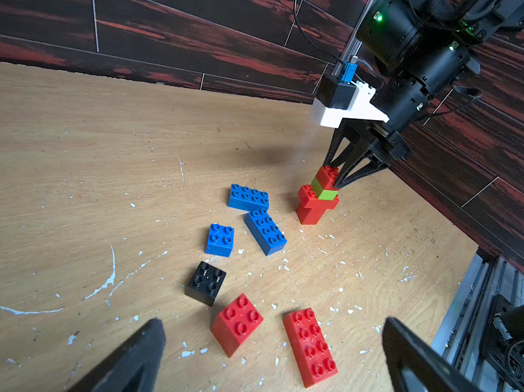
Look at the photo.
State whether the blue square at (219, 246) appears left or right of the gripper.
A) left
B) right
A)
By how much should the gripper move forward to bring its tips level with the black square at (203, 285)?
A) 6.6 cm
B) 10.7 cm
B)
Determine how far the end effector tips are from the small blue brick at (263, 229).
A) 7.9 cm
B) 4.8 cm
C) 13.0 cm
D) 21.4 cm
D)
Must the jaws be moved left so they line up with the black square at (203, 285)?
A) Yes
B) No
A)
what is distance of the blue square at (219, 246) to the camera
A) 13.7 cm
B) 27.2 cm
B)
